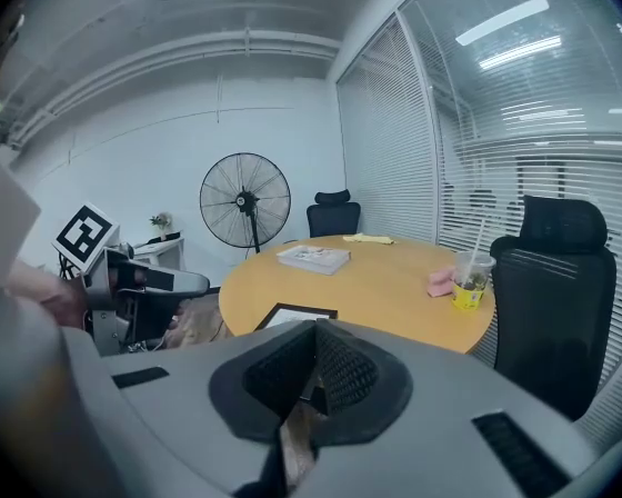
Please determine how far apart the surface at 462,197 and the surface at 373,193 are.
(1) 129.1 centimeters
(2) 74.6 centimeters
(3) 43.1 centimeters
2
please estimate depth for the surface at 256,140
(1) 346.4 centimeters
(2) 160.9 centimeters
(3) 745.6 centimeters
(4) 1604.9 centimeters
2
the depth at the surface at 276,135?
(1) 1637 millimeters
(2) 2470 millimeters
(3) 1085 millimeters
1
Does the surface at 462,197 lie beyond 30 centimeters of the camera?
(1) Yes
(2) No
1
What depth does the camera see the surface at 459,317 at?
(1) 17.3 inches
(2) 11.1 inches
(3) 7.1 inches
2
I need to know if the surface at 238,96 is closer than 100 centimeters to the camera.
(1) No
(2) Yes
1
